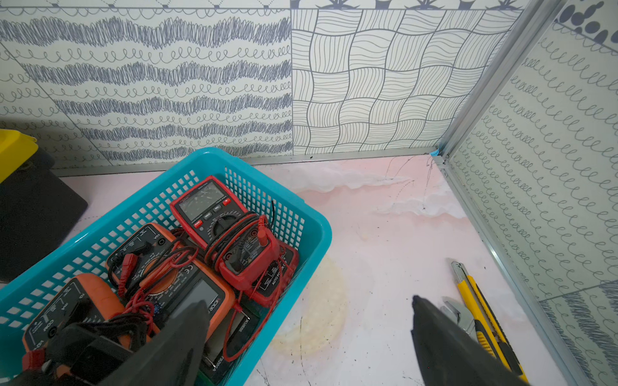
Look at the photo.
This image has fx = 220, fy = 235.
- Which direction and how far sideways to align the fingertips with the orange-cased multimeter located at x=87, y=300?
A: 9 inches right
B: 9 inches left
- B
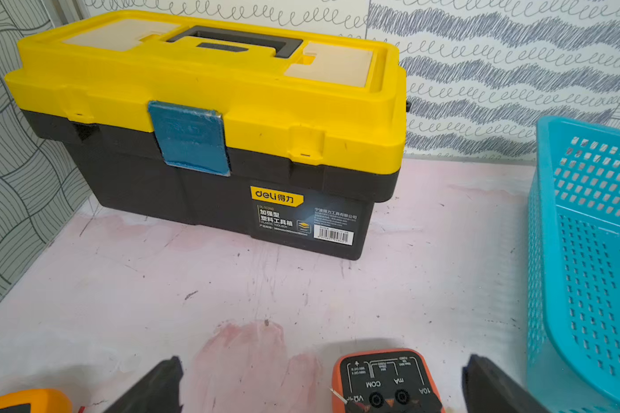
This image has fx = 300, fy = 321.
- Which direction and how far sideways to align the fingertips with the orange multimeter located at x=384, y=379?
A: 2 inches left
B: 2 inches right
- B
